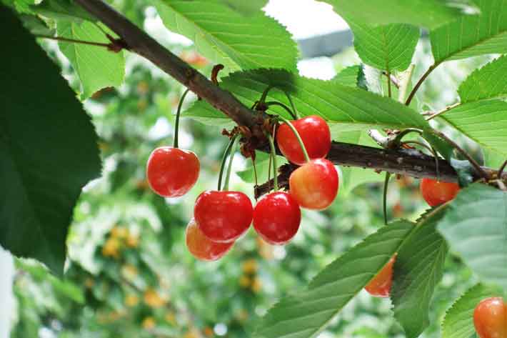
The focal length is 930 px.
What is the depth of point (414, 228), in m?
0.344
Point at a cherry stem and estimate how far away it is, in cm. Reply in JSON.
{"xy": [178, 118], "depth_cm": 38.7}
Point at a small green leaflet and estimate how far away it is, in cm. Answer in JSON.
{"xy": [319, 101], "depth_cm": 36.5}
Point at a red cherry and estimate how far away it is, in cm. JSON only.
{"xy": [223, 214], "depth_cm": 35.5}
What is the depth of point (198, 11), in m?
0.348
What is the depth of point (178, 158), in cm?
38.6
